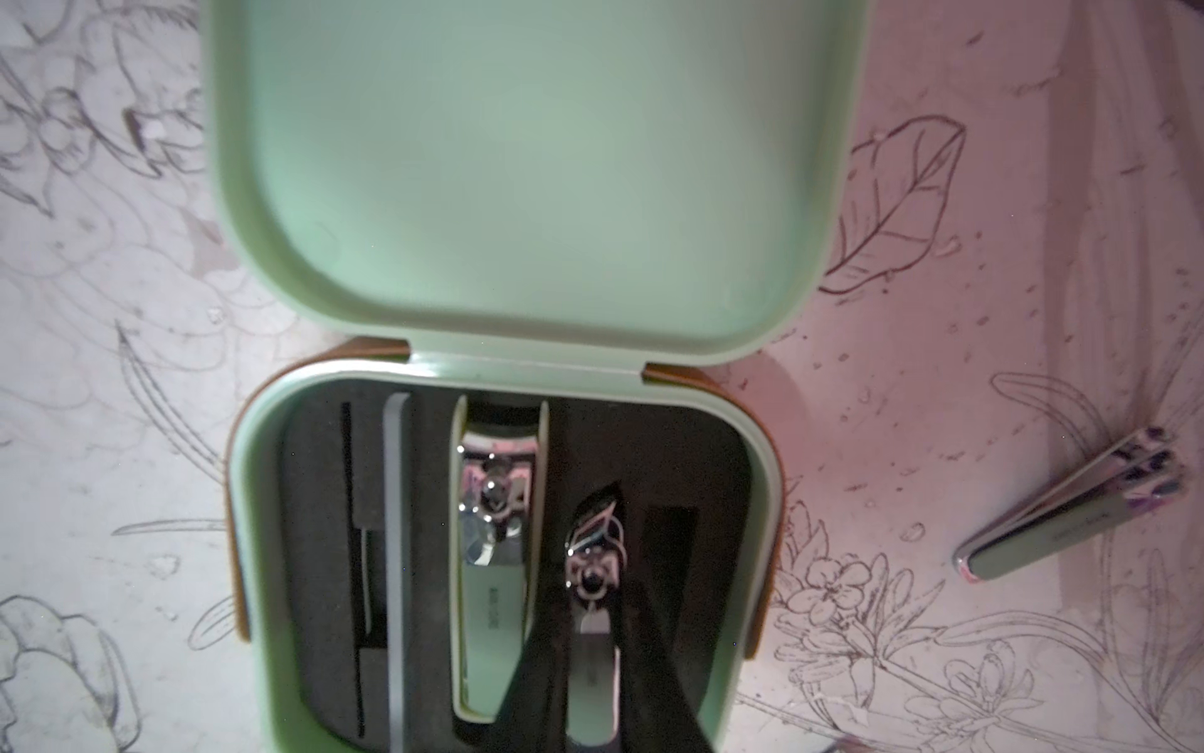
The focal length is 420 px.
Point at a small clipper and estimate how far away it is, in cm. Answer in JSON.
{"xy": [499, 453], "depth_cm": 8.1}
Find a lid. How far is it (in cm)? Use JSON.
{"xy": [558, 176], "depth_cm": 8.4}
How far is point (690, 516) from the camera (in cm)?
9.3
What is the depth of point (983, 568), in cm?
11.7
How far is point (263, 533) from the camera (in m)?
0.082
